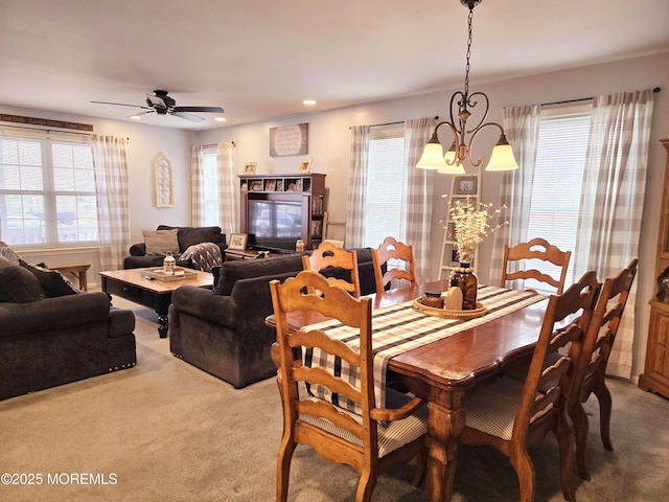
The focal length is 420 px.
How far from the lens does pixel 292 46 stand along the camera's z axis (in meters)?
3.20

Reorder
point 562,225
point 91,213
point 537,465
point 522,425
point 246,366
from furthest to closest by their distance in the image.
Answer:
point 91,213
point 562,225
point 246,366
point 537,465
point 522,425

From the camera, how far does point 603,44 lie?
9.88 feet

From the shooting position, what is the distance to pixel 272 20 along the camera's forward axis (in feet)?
8.98

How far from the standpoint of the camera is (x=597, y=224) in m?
3.42

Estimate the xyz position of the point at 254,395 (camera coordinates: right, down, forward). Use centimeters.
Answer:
(-56, 102, 297)

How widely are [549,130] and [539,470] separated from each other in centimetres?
280

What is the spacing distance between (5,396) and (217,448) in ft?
5.32

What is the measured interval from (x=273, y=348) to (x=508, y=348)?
98 centimetres

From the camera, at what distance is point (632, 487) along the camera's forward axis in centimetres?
207

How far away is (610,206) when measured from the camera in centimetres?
334

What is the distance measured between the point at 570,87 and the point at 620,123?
1.83 ft

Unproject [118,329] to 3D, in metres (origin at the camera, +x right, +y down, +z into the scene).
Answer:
(-1.66, 0.61, 3.25)

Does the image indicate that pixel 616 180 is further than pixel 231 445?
Yes

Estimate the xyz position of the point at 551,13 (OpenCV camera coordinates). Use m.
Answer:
(1.30, -1.42, 2.53)

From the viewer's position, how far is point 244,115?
5.91 metres

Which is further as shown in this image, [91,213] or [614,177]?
[91,213]

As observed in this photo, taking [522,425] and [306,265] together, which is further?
[306,265]

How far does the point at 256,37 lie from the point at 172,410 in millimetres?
2632

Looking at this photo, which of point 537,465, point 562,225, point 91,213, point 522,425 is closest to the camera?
point 522,425

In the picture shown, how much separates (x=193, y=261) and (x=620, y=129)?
15.3 feet

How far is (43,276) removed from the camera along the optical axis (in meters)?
3.05

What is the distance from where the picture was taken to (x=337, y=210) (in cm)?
547
